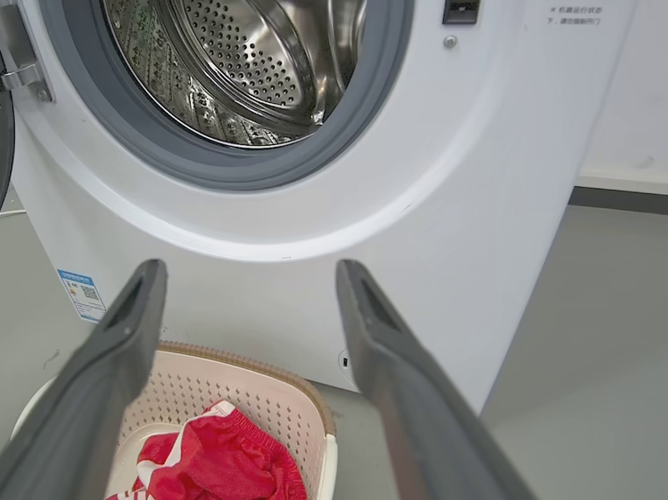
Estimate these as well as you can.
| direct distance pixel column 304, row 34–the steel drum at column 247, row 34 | 9.7 cm |
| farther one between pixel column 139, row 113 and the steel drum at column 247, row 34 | The steel drum at column 247, row 34 |
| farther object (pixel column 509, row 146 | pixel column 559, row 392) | Pixel column 559, row 392 |
